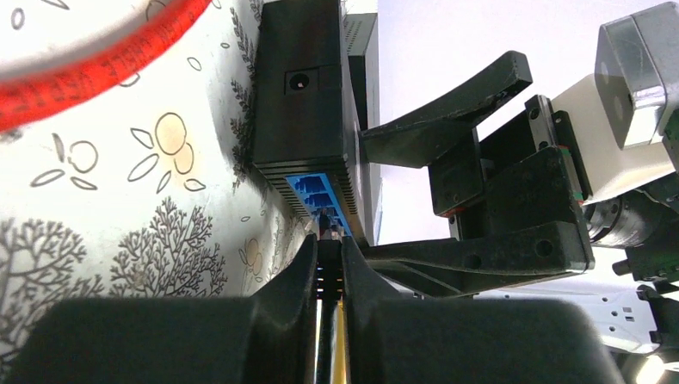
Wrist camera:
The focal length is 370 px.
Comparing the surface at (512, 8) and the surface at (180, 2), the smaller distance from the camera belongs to the surface at (180, 2).
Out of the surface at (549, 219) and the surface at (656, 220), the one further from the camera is the surface at (656, 220).
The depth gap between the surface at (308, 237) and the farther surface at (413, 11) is 465 millimetres.
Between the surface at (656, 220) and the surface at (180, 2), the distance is 284 millimetres.
